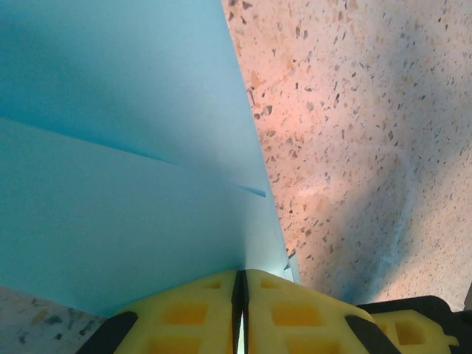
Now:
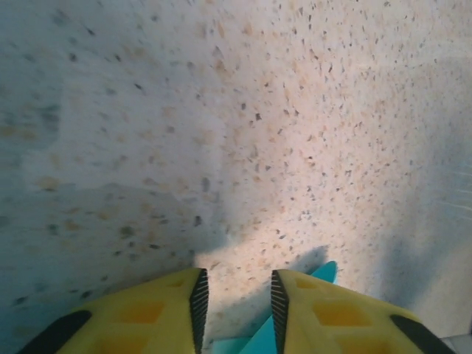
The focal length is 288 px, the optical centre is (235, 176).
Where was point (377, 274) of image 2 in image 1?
[362, 72]
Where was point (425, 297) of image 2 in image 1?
[466, 162]
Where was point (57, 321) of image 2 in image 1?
on the gripper
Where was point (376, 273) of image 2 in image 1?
[360, 68]
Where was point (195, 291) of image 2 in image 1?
on the gripper
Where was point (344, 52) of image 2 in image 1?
out of view
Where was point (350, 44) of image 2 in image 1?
out of view
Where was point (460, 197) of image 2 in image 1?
out of view
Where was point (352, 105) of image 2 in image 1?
out of view
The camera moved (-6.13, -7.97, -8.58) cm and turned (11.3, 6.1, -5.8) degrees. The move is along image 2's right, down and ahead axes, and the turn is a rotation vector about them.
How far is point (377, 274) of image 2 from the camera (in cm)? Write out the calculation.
Match in image 1: (362, 72)
Lens distortion: small
With the camera's turn undone = (362, 72) rotated by (-11.3, -6.1, 5.8) degrees = (328, 146)
Parallax in y = 146 - 274 = -128 px
Pixels from centre = 146 - 176 = -30 px
Depth = (focal length * move down - pixels from centre * move ahead) / parallax = (288 * (-7.97) - (-30) * (-8.58)) / (-128) = (-2295.36 - 257.4) / (-128) = -2552.76 / (-128) = 19.9 cm
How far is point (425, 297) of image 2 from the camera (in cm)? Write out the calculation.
Match in image 1: (466, 162)
Lens distortion: small
With the camera's turn undone = (466, 162) rotated by (-11.3, -6.1, 5.8) degrees = (420, 239)
Parallax in y = 239 - 297 = -58 px
Pixels from centre = 239 - 176 = 63 px
Depth = (focal length * move down - pixels from centre * move ahead) / parallax = (288 * (-7.97) - 63 * (-8.58)) / (-58) = (-2295.36 - (-540.54)) / (-58) = -1754.82 / (-58) = 30.3 cm
